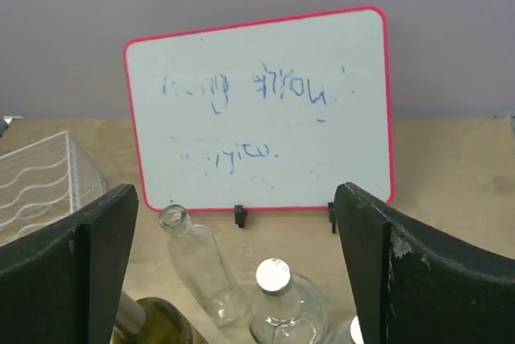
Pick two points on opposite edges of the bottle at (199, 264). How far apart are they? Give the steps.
True size ~ 5.2 cm
Opposite edges: (178, 275), (219, 254)
Apparent size = sqrt((219 - 178)**2 + (275 - 254)**2) = 46 px
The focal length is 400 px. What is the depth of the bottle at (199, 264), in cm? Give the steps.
Distance from the camera = focal length * true size / apparent size = 400 * 5.2 / 46 = 45.2 cm
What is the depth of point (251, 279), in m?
0.618
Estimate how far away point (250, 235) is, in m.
0.666
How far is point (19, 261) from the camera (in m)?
0.076
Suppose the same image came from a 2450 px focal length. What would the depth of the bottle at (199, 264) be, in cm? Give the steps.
Distance from the camera = focal length * true size / apparent size = 2450 * 5.2 / 46 = 277.0 cm
